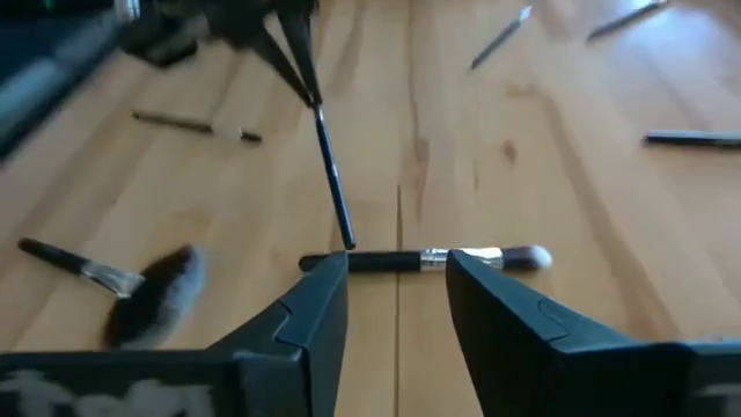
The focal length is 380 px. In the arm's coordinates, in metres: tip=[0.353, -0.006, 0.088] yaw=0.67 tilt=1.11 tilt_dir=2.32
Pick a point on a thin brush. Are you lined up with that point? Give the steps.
Thin brush: at (523, 258)
Going straight down, the gripper lands at: (419, 386)
Error right in the picture ≈ 0.065 m
Error up in the picture ≈ 0.064 m
Picture right, in the arm's axes = (cos(yaw), sin(yaw)) = (cos(0.67), sin(0.67)) = (0.784, 0.621)
Picture up, in the arm's axes = (-sin(yaw), cos(yaw)) = (-0.621, 0.784)
Move = error right * picture right + error up * picture up = 0.065 * (0.784, 0.621) + 0.064 * (-0.621, 0.784) = (0.011, 0.091) m
Goal = tip + move = (0.353, -0.006) + (0.011, 0.091) = (0.364, 0.085) m
Length of the move = sqrt(0.011^2 + 0.091^2) = 0.092 m
Lined up (within 0.02 m)? 0.092 >= 0.02, so no
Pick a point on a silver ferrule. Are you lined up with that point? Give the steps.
Silver ferrule: at (433, 258)
Going straight down, the gripper lands at: (419, 386)
Error right in the picture ≈ 0.015 m
Error up in the picture ≈ 0.070 m
Picture right, in the arm's axes = (cos(yaw), sin(yaw)) = (cos(0.67), sin(0.67)) = (0.784, 0.621)
Picture up, in the arm's axes = (-sin(yaw), cos(yaw)) = (-0.621, 0.784)
Move = error right * picture right + error up * picture up = 0.015 * (0.784, 0.621) + 0.070 * (-0.621, 0.784) = (-0.032, 0.064) m
Goal = tip + move = (0.353, -0.006) + (-0.032, 0.064) = (0.321, 0.058) m
Length of the move = sqrt((-0.032)^2 + 0.064^2) = 0.072 m
Lined up (within 0.02 m)? 0.072 >= 0.02, so no
